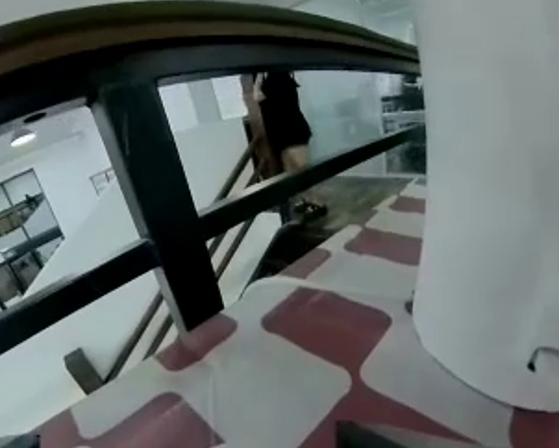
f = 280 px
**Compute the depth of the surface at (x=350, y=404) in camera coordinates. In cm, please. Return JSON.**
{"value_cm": 13.6}

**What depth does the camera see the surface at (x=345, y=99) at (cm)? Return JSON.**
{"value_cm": 373.5}

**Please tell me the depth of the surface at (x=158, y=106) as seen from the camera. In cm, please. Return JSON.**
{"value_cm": 25.0}

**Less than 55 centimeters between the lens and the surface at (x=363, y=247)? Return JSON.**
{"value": true}

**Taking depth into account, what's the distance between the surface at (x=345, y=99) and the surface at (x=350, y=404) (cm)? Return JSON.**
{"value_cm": 406.9}

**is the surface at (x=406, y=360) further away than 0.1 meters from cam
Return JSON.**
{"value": true}

